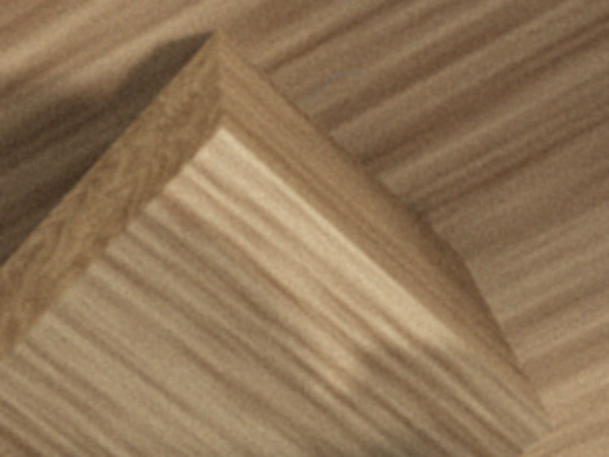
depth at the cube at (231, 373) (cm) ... 13.2
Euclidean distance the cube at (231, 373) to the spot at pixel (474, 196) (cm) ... 7.1
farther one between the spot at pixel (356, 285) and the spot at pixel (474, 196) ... spot at pixel (474, 196)
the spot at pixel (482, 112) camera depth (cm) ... 18.3
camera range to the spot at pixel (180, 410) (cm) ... 13.4
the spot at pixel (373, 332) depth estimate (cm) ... 13.2
